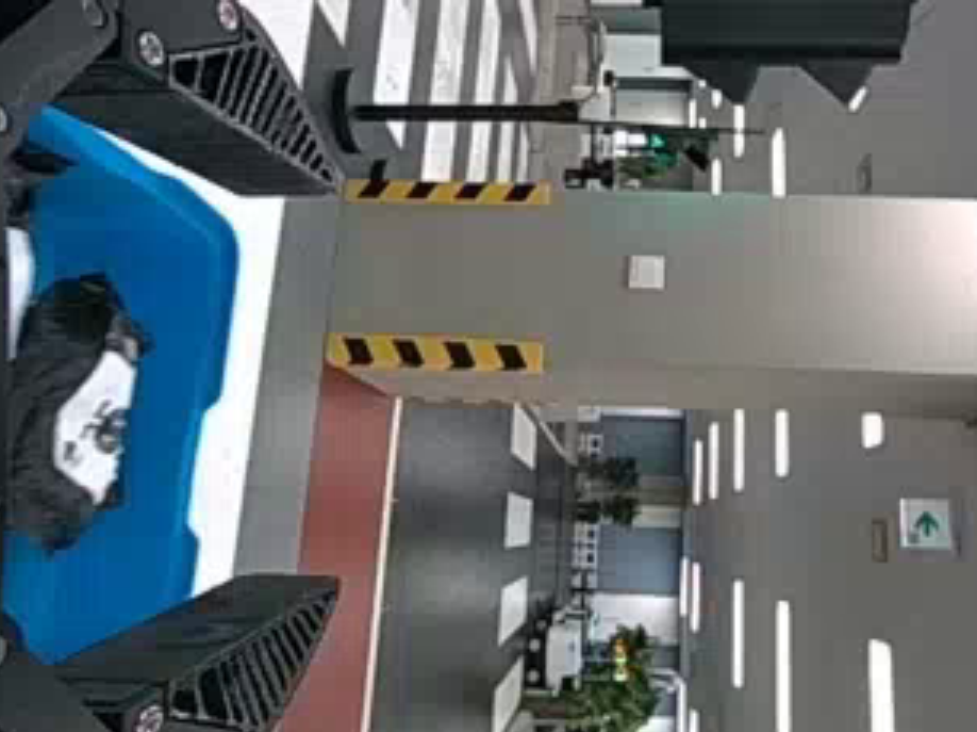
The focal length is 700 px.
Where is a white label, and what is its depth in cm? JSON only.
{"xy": [90, 420], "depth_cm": 33.8}
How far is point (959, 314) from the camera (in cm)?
244.7
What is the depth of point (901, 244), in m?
2.525
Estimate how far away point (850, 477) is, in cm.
479.4
